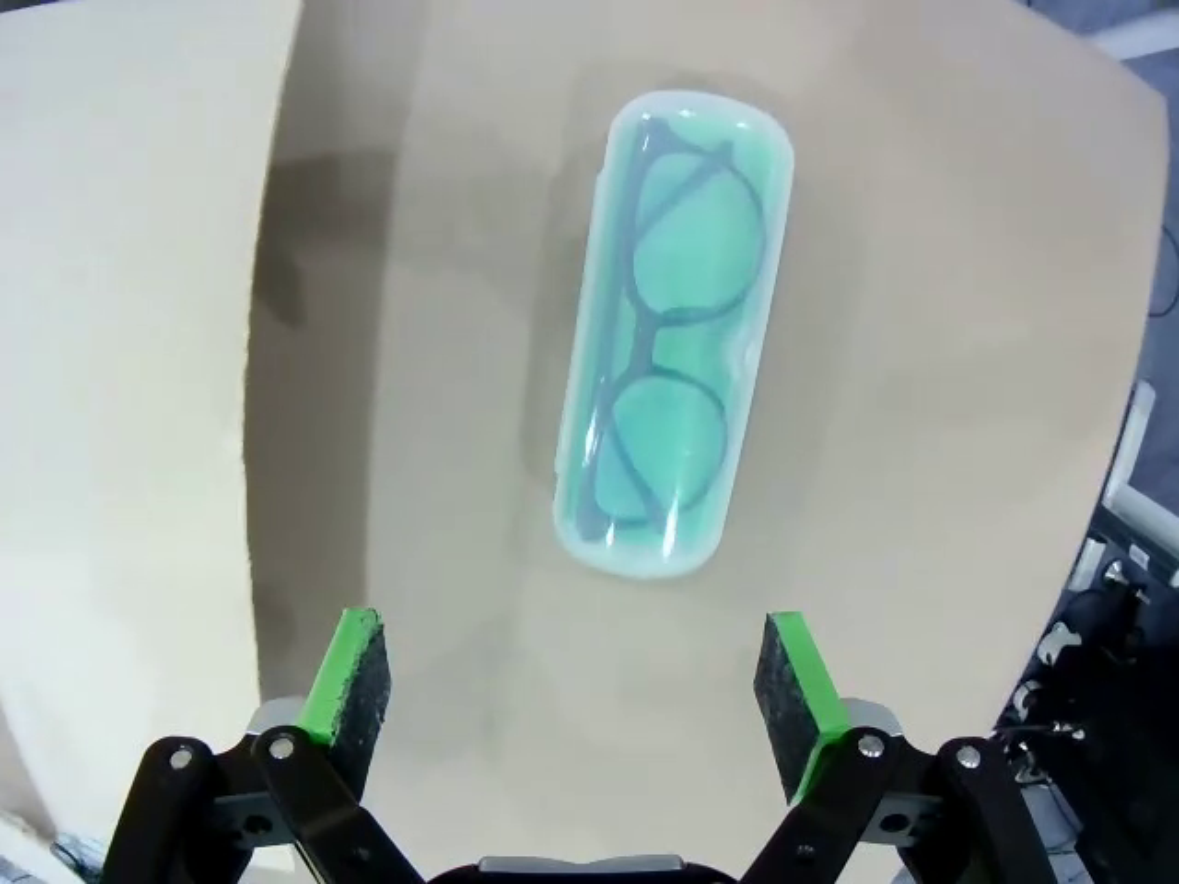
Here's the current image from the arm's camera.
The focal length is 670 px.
1. the case how wide
Report lengths in metres. Format: JSON
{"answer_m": 0.062}
2. Report the depth value at the case. Report lengths in metres. Format: JSON
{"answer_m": 0.208}
